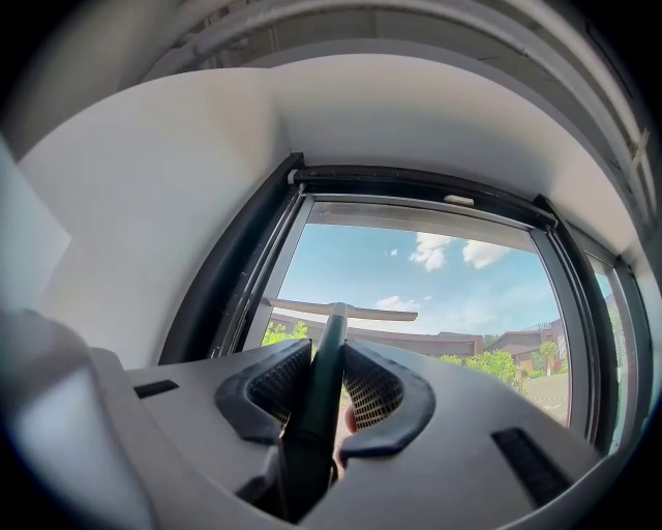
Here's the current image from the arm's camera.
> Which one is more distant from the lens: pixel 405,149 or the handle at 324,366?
pixel 405,149
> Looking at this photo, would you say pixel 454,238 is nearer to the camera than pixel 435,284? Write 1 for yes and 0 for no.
0
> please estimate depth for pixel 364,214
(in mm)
427 millimetres
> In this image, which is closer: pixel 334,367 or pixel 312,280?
pixel 334,367
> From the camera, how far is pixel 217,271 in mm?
208 millimetres
